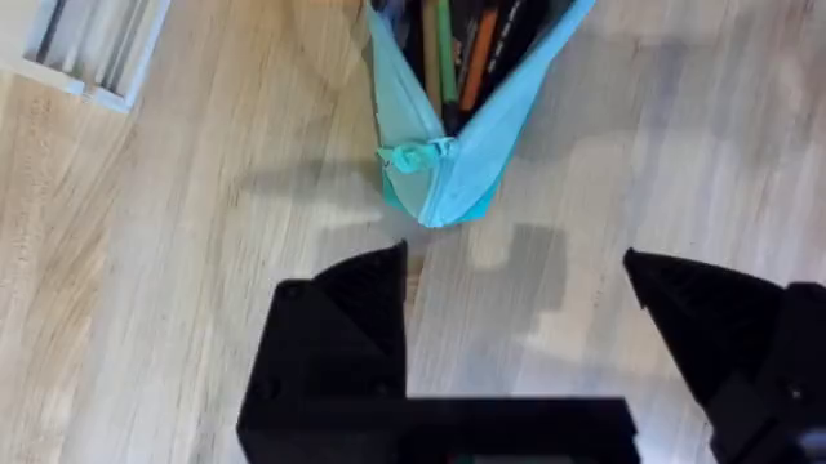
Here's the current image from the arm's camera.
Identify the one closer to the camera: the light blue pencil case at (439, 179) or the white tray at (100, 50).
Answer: light blue pencil case
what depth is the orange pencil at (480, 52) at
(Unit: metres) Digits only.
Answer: 0.325
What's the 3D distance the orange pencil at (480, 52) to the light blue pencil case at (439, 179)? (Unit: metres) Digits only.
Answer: 0.110
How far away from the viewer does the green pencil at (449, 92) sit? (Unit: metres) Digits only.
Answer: 0.317
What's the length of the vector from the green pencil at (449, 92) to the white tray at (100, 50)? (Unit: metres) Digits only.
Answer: 0.242
